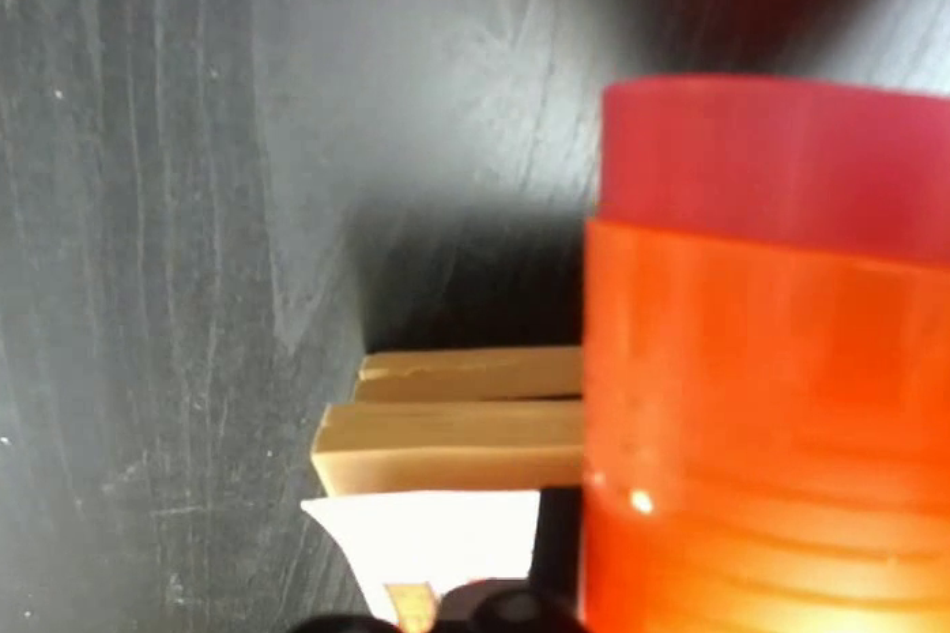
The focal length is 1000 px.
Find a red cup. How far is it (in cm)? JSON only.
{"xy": [924, 180], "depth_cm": 10.9}
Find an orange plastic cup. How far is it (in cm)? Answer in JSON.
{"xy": [833, 391], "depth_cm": 12.0}
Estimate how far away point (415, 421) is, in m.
0.21
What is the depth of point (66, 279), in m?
0.23
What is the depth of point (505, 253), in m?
0.23
